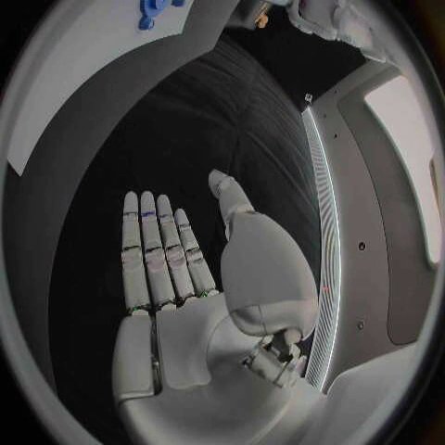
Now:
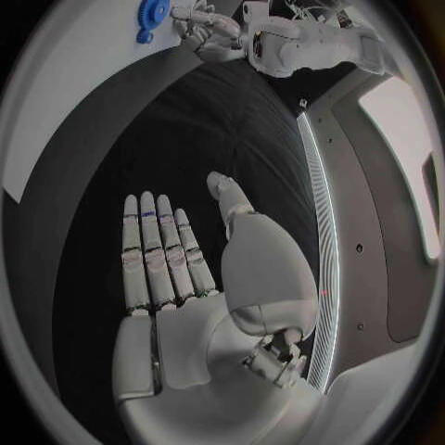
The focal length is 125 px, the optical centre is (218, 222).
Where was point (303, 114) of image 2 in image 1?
[308, 109]
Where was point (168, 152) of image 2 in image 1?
[169, 142]
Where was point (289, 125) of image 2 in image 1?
[294, 119]
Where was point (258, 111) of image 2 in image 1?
[262, 104]
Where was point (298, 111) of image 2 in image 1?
[303, 106]
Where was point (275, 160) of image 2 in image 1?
[279, 154]
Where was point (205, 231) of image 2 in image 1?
[205, 222]
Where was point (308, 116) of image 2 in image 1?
[313, 111]
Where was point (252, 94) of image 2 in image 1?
[256, 86]
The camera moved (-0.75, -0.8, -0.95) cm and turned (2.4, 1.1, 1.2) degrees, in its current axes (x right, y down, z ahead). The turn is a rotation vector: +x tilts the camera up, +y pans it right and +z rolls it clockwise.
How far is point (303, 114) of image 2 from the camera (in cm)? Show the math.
In image 1: (308, 109)
Lens distortion: too large to triangulate
Depth ≈ 179.7 cm
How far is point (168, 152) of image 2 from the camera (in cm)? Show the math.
In image 1: (169, 142)
Lens distortion: too large to triangulate
Depth ≈ 54.8 cm
